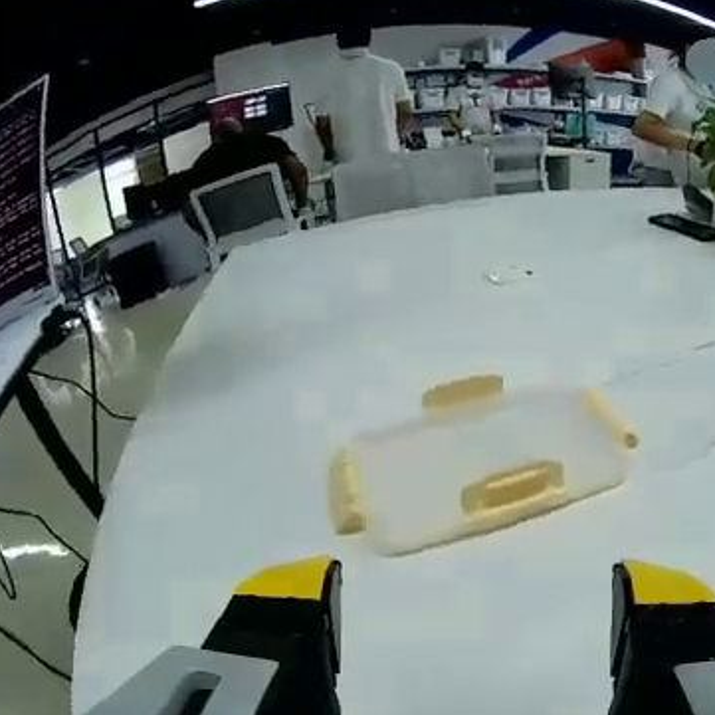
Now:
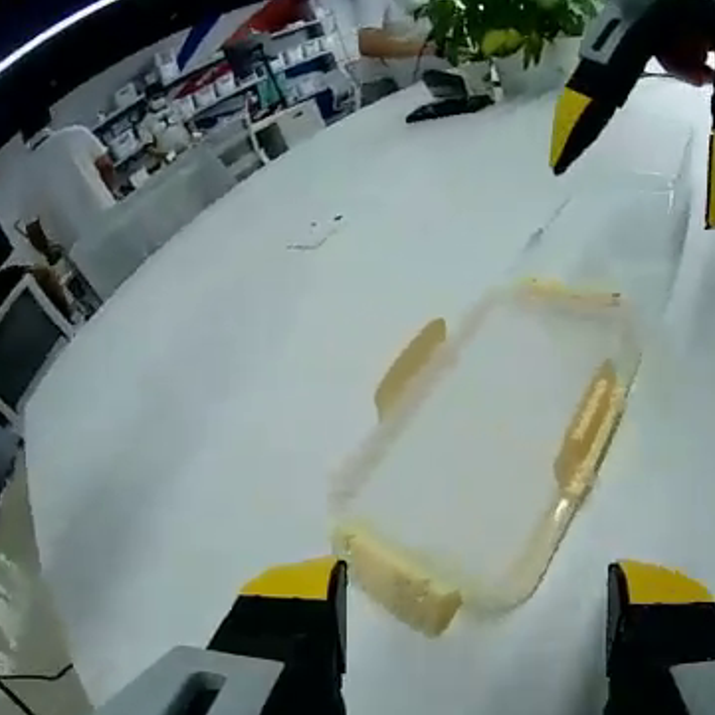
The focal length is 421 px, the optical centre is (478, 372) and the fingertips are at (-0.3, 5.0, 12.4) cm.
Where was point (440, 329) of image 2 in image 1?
[497, 383]
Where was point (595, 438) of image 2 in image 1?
[514, 500]
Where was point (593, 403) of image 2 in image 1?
[524, 475]
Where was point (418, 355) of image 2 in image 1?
[471, 390]
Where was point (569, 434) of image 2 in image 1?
[487, 481]
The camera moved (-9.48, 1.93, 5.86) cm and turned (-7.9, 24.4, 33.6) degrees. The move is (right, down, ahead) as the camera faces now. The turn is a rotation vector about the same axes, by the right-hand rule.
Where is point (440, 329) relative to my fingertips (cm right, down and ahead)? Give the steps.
In image 1: (497, 383)
Lens distortion: small
Corrected for the turn = (497, 383) rotated by (7.9, -24.4, -33.6) degrees = (305, 367)
Parallax in x = 305 − 440 = -135 px
Pixels from centre = 305 − 478 = -173 px
Depth = (focal length × move right − pixels from centre × move ahead) ÷ parallax = (421 × (-9.48) − (-173) × 5.86) ÷ (-135) = (-3991.08 − (-1013.78)) ÷ (-135) = -2977.3 ÷ (-135) = 22.1 cm
Right of the camera = (x − centre x) × depth ÷ focal length = (440 − 478) × 22.1 ÷ 421 = -2.0 cm
Down from the camera = (y − centre y) × depth ÷ focal length = (329 − 372) × 22.1 ÷ 421 = -2.3 cm
Offset = (right, down, depth) − fingertips = (-2.0, -2.3, 22.1) − (-0.3, 5.0, 12.4) = (-1.7, -7.3, 9.7) cm
Between the fingers? no
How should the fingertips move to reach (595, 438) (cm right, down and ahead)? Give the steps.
In image 1: (514, 500)
Lens distortion: small
Corrected for the turn = (514, 500) rotated by (7.9, -24.4, -33.6) degrees = (391, 454)
Parallax in x = 391 − 595 = -204 px
Pixels from centre = 391 − 478 = -87 px
Depth = (focal length × move right − pixels from centre × move ahead) ÷ parallax = (421 × (-9.48) − (-87) × 5.86) ÷ (-204) = (-3991.08 − (-509.82)) ÷ (-204) = -3481.26 ÷ (-204) = 17.1 cm
Right of the camera ≈ 4.9 cm
Down from the camera ≈ 2.8 cm
Offset = (right, down, depth) − fingertips = (4.9, 2.8, 17.1) − (-0.3, 5.0, 12.4) = (5.2, -2.2, 4.7) cm
Between the fingers? no
